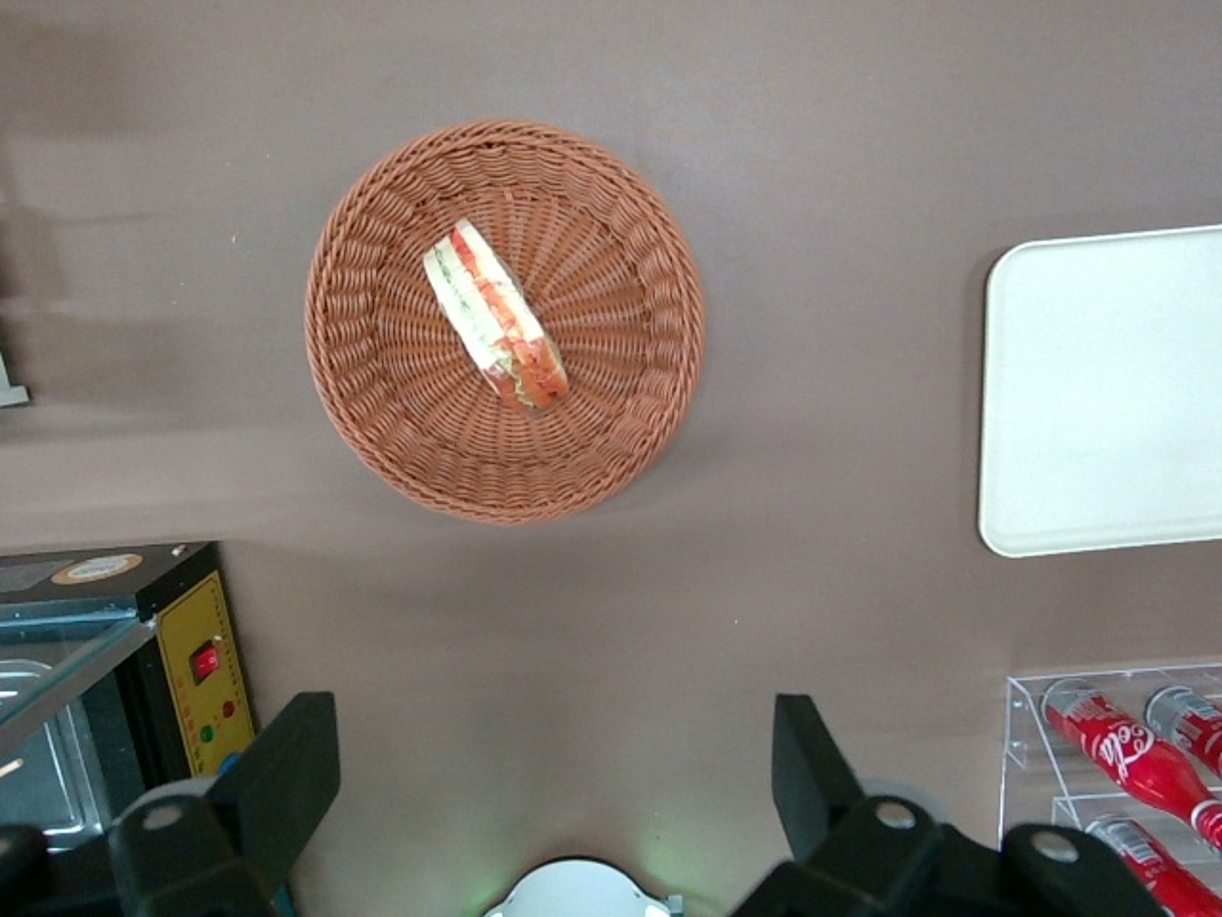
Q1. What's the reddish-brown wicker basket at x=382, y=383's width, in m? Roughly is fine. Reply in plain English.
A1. The width of the reddish-brown wicker basket at x=382, y=383 is 0.29 metres.

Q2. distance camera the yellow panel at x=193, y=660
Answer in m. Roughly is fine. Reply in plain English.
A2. The picture puts the yellow panel at x=193, y=660 at a depth of 0.59 metres.

